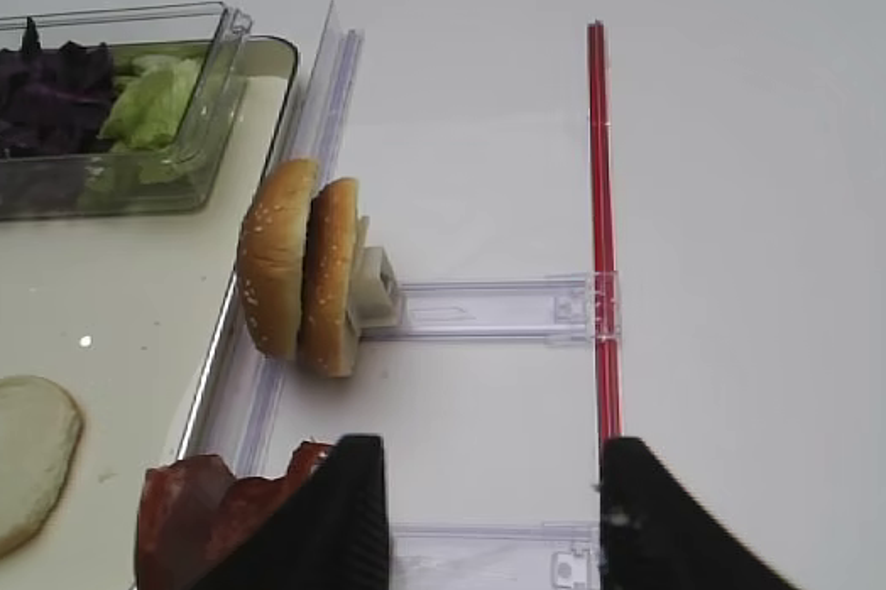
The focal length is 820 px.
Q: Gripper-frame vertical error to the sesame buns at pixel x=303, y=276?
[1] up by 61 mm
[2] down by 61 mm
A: [2] down by 61 mm
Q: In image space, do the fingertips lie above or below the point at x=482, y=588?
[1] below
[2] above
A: [2] above
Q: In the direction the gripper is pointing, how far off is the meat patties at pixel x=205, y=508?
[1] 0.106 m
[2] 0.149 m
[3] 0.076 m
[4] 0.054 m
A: [2] 0.149 m
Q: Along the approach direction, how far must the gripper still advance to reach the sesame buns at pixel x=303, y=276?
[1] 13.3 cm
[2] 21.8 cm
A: [2] 21.8 cm
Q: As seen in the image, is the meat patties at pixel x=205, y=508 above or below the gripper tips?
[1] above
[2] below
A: [2] below
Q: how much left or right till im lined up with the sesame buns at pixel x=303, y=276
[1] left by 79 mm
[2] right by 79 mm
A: [1] left by 79 mm
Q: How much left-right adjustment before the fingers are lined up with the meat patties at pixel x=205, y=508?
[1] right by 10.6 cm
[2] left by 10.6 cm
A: [2] left by 10.6 cm
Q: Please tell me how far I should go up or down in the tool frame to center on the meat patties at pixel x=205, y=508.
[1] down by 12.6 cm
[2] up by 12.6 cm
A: [1] down by 12.6 cm
